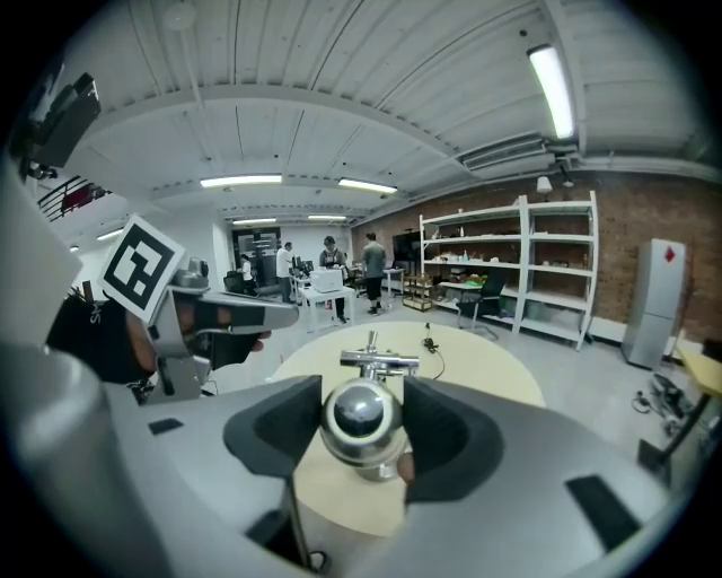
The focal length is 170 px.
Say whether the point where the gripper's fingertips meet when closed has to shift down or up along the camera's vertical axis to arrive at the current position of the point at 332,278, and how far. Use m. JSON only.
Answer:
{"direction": "up", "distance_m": 0.209}

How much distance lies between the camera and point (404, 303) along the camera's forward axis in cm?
378.6

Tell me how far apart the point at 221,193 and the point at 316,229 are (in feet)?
10.292

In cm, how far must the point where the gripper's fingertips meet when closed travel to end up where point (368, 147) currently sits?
293.2

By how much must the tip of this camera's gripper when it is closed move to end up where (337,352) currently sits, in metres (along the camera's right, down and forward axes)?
(-0.105, 0.224, 0.631)

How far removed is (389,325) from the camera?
99.3cm

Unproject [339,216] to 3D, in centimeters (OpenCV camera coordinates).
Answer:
(-71.4, -227.1, 484.8)

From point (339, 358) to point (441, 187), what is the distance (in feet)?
13.271

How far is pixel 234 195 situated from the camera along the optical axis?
2.914 meters

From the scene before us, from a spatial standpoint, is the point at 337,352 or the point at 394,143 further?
the point at 394,143

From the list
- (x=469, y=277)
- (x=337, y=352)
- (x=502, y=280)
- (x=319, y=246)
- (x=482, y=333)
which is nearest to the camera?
(x=337, y=352)

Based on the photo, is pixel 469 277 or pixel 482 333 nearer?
pixel 482 333

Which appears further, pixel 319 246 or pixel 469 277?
pixel 319 246

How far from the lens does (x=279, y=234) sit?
5391 mm

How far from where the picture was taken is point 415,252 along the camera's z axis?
3875 mm

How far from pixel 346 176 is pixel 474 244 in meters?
2.811

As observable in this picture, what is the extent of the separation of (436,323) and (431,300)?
746 millimetres

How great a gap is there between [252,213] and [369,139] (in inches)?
149.34

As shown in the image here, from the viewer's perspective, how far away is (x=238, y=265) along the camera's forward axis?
5.241 m

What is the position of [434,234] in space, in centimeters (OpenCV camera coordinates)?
(155.3, -123.1, 339.1)

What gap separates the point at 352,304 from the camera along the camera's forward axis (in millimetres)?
2120

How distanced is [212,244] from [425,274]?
4794 millimetres

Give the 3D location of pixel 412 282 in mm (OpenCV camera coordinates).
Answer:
(1245, -216, 4155)

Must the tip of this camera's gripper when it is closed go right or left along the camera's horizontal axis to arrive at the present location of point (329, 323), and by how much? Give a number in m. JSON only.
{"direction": "left", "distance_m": 0.574}

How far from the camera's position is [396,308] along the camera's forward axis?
11.750 feet

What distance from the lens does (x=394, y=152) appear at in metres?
2.223

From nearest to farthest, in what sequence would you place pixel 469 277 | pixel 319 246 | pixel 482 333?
pixel 482 333, pixel 469 277, pixel 319 246
